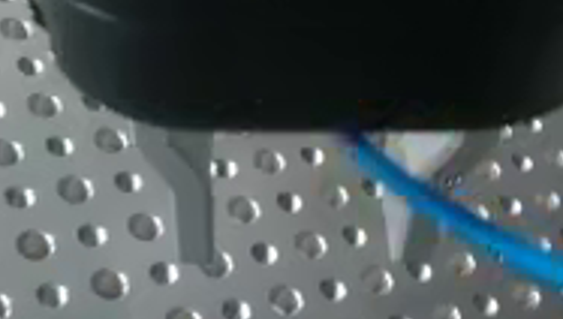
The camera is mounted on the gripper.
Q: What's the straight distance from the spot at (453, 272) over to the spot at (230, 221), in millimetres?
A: 64
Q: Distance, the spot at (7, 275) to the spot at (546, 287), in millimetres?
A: 148
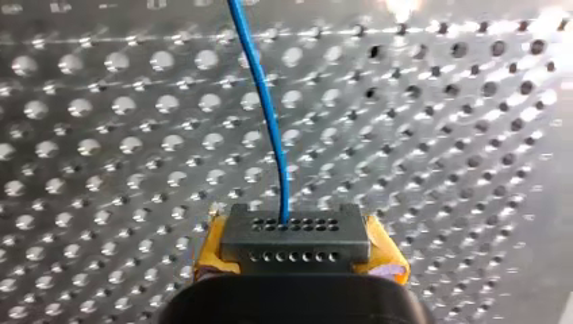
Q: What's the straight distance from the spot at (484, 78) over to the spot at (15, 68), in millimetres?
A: 219
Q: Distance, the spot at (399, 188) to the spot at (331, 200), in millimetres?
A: 38
